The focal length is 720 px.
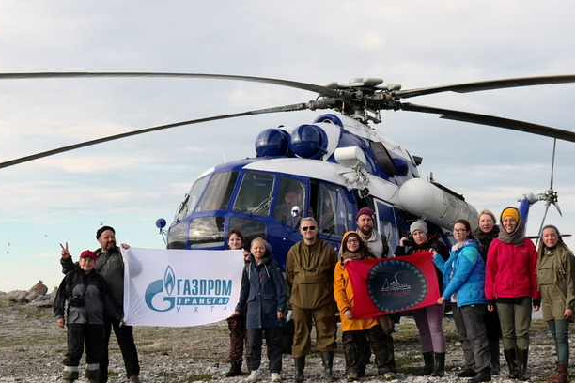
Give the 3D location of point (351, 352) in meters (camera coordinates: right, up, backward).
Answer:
(1.02, -2.55, -11.30)

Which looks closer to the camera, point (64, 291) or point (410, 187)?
point (64, 291)

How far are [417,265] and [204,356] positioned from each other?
6.39m

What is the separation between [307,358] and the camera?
48.6ft

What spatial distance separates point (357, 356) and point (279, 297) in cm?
156

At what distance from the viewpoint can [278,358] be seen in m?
11.6

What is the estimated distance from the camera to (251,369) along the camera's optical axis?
11.7m

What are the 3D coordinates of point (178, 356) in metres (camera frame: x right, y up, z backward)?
(-2.47, -3.77, -16.56)

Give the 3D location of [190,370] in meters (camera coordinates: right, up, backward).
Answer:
(-1.83, -3.39, -13.70)

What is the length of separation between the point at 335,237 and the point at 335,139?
2193 millimetres

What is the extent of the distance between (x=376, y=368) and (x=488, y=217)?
10.9 ft

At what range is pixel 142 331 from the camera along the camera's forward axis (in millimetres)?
27662

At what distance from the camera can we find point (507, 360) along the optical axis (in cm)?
1059

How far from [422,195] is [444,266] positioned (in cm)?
446

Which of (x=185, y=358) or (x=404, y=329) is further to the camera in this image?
(x=404, y=329)

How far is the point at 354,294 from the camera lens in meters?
11.3

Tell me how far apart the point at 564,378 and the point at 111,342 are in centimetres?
1696

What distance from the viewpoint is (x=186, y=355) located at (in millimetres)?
16656

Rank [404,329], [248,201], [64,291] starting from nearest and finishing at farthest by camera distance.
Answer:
[64,291] → [248,201] → [404,329]

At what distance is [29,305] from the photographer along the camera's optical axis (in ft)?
134

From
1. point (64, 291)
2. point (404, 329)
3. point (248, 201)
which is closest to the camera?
point (64, 291)

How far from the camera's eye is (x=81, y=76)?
1078 centimetres
